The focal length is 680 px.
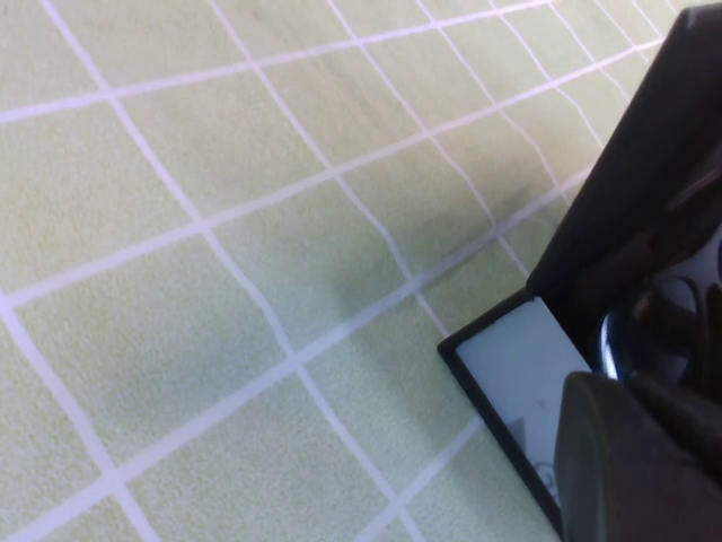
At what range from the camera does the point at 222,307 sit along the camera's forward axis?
0.509ft

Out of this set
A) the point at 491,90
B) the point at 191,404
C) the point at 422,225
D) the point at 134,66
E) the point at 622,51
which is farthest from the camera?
the point at 622,51

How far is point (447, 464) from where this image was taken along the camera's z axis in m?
0.168

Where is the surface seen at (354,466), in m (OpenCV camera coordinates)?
(0.000, 0.042, 0.155)

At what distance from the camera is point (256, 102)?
0.192 meters

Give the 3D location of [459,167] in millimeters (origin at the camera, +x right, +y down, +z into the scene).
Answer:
(34, -38, 226)

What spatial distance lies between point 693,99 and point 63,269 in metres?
0.137

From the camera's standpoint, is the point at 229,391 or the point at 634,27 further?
the point at 634,27

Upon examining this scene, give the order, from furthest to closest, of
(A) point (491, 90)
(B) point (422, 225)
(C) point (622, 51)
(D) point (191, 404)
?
(C) point (622, 51), (A) point (491, 90), (B) point (422, 225), (D) point (191, 404)

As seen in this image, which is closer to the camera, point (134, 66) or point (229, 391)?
point (229, 391)

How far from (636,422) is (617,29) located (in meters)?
0.321

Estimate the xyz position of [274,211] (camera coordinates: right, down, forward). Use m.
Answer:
(-0.021, -0.018, 0.176)

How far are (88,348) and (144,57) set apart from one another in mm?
83

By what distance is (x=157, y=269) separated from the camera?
0.152 m

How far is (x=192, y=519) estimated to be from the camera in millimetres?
132

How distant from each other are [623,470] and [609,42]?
1.055 ft

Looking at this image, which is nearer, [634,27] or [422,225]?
[422,225]

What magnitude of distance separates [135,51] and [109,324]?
0.257 ft

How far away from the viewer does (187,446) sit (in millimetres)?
139

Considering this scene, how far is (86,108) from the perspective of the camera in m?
0.163

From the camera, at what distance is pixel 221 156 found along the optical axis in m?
0.176

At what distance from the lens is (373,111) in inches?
8.55

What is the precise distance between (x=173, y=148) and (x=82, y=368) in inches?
2.42
